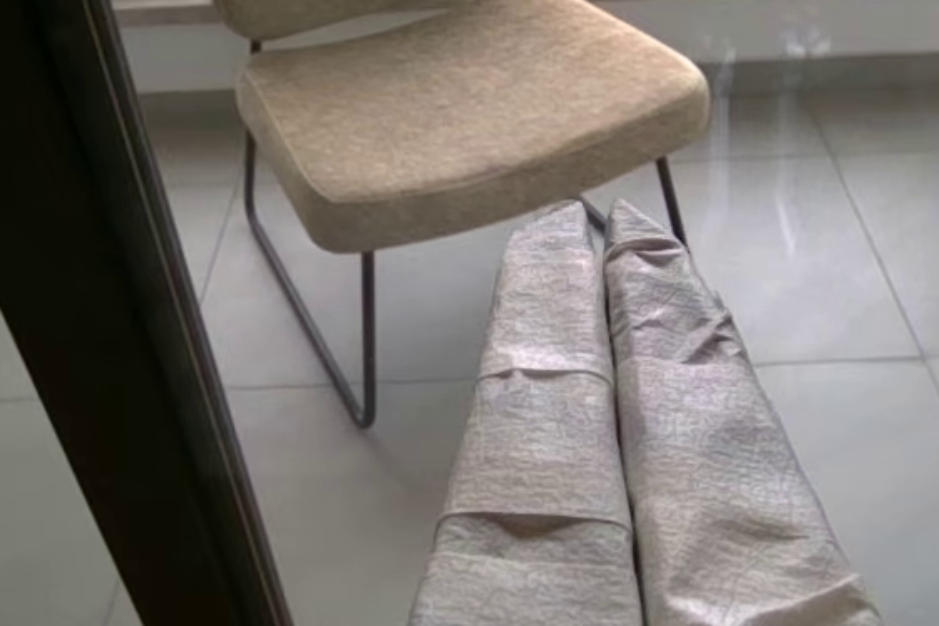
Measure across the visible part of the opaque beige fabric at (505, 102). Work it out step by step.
True size ≈ 62.2 cm
Opposite edges: (272, 165), (681, 55)
Size in pixels = √((681 − 272)² + (165 − 55)²) = 424 px
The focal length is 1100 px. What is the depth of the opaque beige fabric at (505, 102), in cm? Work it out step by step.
Depth = focal length × true size ÷ size in pixels = 1100 × 62.2 ÷ 424 = 161.4 cm
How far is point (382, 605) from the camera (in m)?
1.433
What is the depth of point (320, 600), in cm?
144.4
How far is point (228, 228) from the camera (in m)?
2.033
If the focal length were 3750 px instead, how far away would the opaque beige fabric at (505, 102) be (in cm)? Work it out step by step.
Depth = focal length × true size ÷ size in pixels = 3750 × 62.2 ÷ 424 = 550.1 cm
